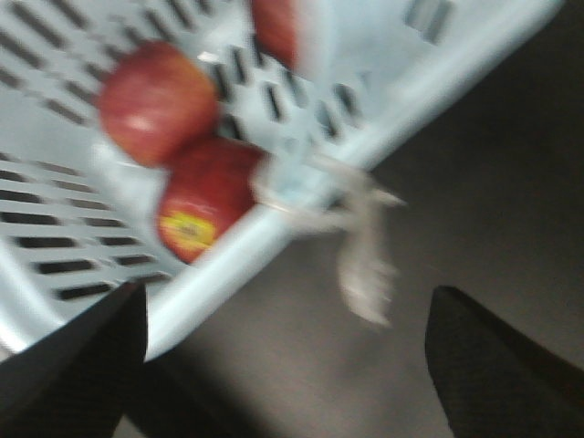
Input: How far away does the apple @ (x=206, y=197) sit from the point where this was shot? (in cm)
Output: 25.8 centimetres
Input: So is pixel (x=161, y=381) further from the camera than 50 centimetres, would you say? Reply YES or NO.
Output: NO
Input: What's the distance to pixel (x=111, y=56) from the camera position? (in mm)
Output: 275 millimetres
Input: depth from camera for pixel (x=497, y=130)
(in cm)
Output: 31.0 centimetres
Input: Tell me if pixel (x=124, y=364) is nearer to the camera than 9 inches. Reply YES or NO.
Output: YES
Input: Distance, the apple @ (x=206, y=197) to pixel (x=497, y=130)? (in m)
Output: 0.199 metres
